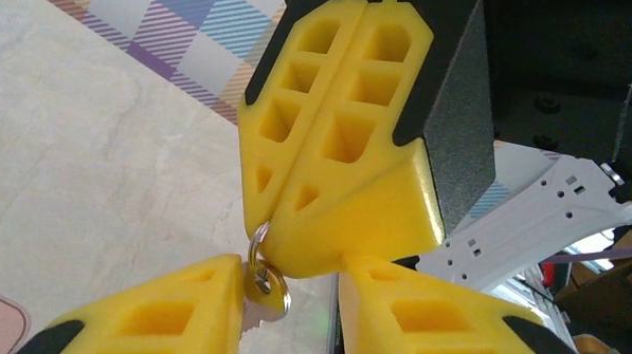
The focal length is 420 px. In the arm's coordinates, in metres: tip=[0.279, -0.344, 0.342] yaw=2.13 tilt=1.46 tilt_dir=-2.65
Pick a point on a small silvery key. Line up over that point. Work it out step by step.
Small silvery key: pixel (264, 304)
Where the gripper would land: (290, 275)
Gap right in the image ≈ -0.005 m
Gap up in the image ≈ -0.005 m
Image right, in the arm's axes = (cos(yaw), sin(yaw)) = (cos(2.13), sin(2.13)) = (-0.531, 0.848)
Image up, in the arm's axes = (-sin(yaw), cos(yaw)) = (-0.848, -0.531)
Move = gap right * image right + gap up * image up = -0.005 * (-0.531, 0.848) + (-0.005) * (-0.848, -0.531) = (0.007, -0.002) m
Target = tip + move = (0.279, -0.344) + (0.007, -0.002) = (0.286, -0.346) m
Distance to move = sqrt(0.007^2 + (-0.002)^2) = 0.007 m
Lined up before the move (within 0.02 m)? 0.007 < 0.02, so yes
